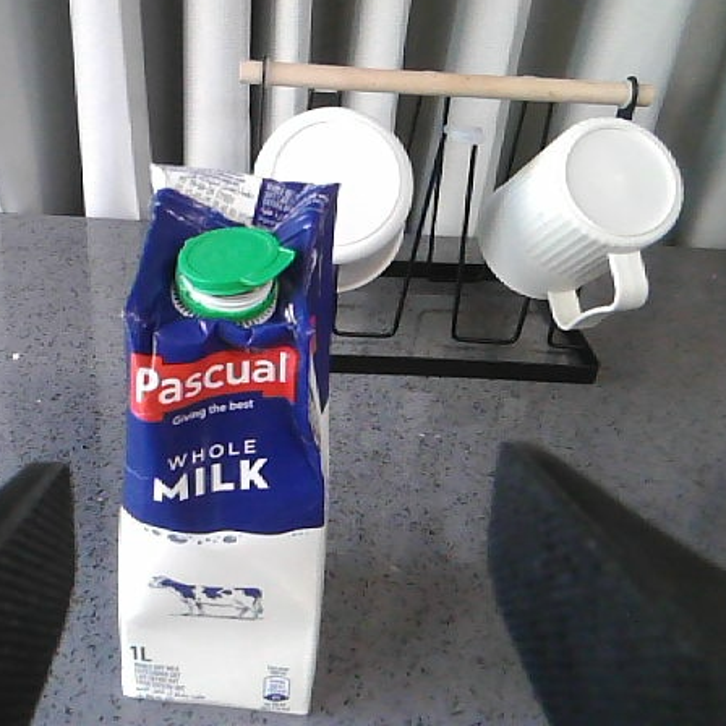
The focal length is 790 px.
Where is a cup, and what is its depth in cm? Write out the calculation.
Pixel: (597, 198)
Endpoints: (517, 292), (671, 158)
Size in pixels = sqrt((671 - 517)**2 + (292 - 158)**2) = 204 px
Actual size ~ 11.6 cm
Depth = focal length * actual size / size in pixels = 790 * 11.6 / 204 = 44.9 cm
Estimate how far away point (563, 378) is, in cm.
51.2
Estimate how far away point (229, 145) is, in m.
0.63
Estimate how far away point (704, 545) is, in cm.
40.5
